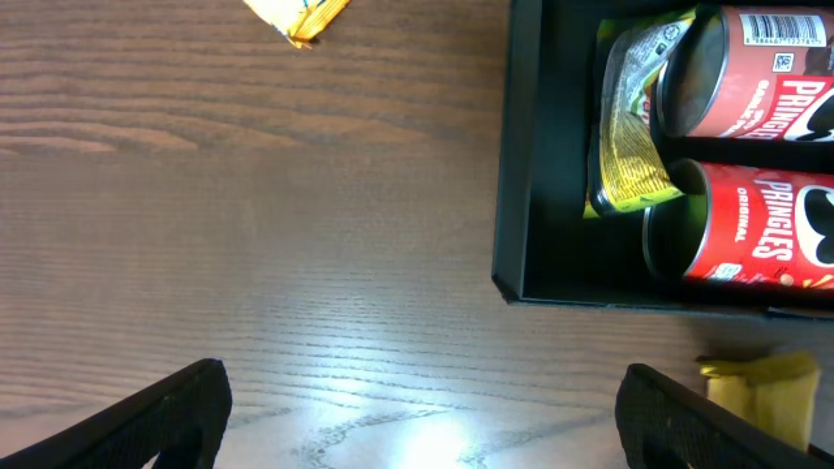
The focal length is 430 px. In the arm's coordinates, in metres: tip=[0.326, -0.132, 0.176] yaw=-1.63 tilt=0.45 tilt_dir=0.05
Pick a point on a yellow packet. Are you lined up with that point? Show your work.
Yellow packet: at (302, 26)
Going straight down, the gripper lands at: (432, 283)
Gap right in the picture ≈ -0.083 m
Gap up in the picture ≈ 0.162 m
Picture right, in the arm's axes = (cos(yaw), sin(yaw)) = (cos(-1.63), sin(-1.63)) = (-0.059, -0.998)
Picture up, in the arm's axes = (-sin(yaw), cos(yaw)) = (0.998, -0.059)
Move = gap right * picture right + gap up * picture up = -0.083 * (-0.059, -0.998) + 0.162 * (0.998, -0.059) = (0.167, 0.073) m
Target = tip + move = (0.326, -0.132) + (0.167, 0.073) = (0.493, -0.059) m
Length of the move = sqrt(0.167^2 + 0.073^2) = 0.182 m
Lined up (within 0.02 m)? 0.182 >= 0.02, so no
